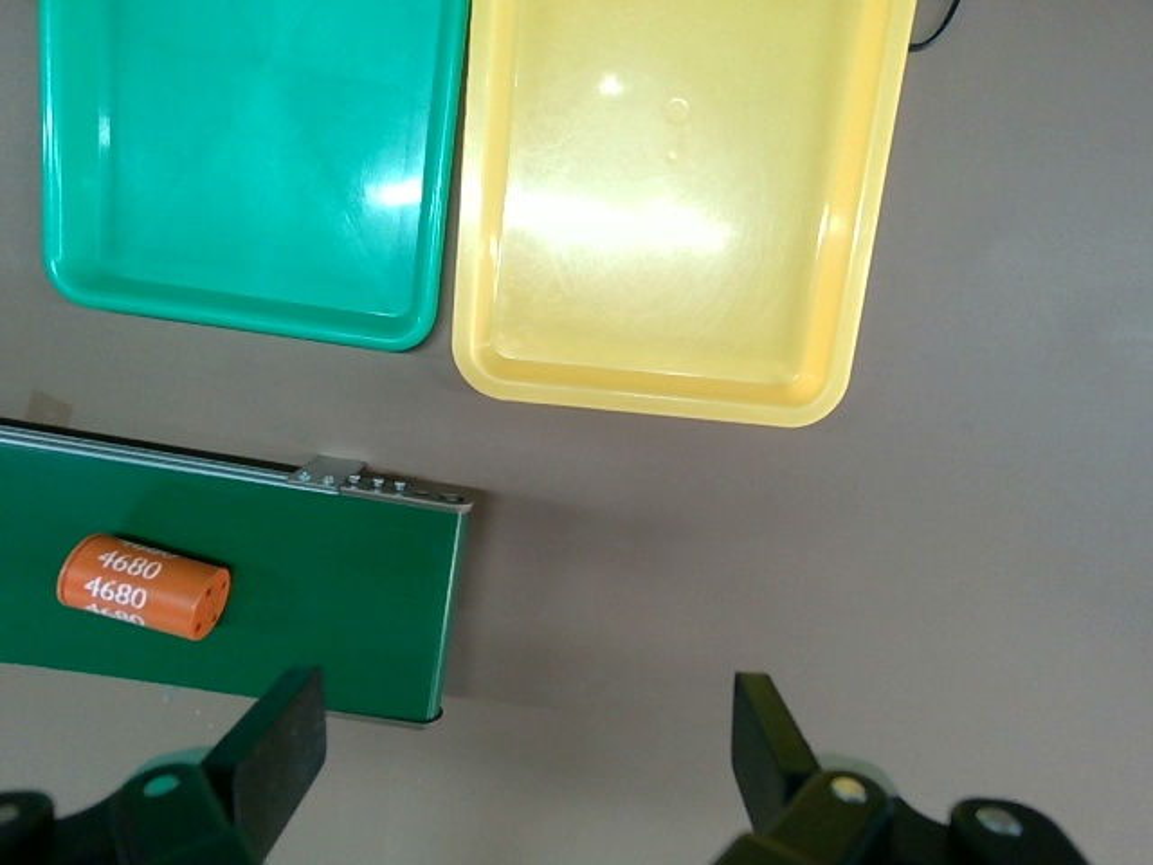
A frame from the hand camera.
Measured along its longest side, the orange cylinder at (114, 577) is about 94 mm.
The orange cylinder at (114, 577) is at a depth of 414 mm.
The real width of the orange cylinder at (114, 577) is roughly 44 mm.
